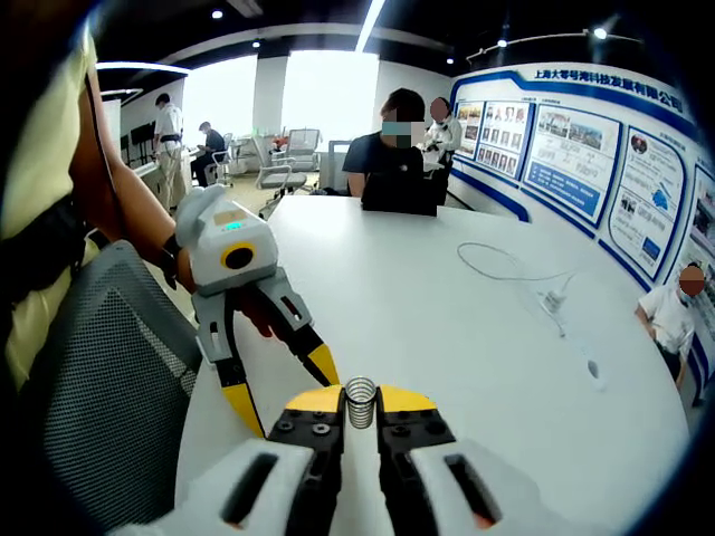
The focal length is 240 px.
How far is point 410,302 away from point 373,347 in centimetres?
10.6

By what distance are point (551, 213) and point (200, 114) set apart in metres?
5.84

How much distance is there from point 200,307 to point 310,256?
0.27 metres

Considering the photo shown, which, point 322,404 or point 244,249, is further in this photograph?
point 244,249

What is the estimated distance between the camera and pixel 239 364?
157 mm

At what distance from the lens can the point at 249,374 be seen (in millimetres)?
216

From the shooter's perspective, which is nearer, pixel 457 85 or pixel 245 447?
pixel 245 447

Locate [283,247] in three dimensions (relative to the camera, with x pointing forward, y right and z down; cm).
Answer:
(43.7, -15.3, -5.4)

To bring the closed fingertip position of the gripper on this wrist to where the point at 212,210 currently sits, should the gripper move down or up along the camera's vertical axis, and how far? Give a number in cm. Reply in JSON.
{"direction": "up", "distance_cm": 11.3}

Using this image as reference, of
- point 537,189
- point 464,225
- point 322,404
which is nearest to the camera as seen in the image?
point 322,404

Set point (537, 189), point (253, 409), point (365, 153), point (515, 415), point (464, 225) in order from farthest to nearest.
point (537, 189)
point (365, 153)
point (464, 225)
point (515, 415)
point (253, 409)

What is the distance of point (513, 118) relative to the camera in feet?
6.81

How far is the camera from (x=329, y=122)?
3.67 metres

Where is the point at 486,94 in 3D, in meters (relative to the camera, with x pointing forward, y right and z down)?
(2.454, 1.944, -2.828)

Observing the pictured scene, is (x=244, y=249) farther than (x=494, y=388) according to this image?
No

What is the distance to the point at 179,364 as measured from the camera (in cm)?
24.1

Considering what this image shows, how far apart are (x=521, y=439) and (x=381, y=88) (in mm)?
4920

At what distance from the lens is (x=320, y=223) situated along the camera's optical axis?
0.54m

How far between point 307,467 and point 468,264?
490 mm

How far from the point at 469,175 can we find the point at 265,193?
127.62 inches

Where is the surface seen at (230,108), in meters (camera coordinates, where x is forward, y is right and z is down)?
(3.154, -2.536, -3.220)

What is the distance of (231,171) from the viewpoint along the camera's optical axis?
388.5cm

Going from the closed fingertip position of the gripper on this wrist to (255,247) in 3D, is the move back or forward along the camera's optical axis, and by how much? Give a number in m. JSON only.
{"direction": "forward", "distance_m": 0.040}

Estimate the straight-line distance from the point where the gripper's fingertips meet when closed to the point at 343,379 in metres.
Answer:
0.12

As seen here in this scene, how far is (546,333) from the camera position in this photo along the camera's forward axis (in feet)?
1.01

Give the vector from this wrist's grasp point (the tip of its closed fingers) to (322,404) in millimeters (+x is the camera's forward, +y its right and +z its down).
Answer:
(-42, -20, -9)

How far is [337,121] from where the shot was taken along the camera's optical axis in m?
3.67
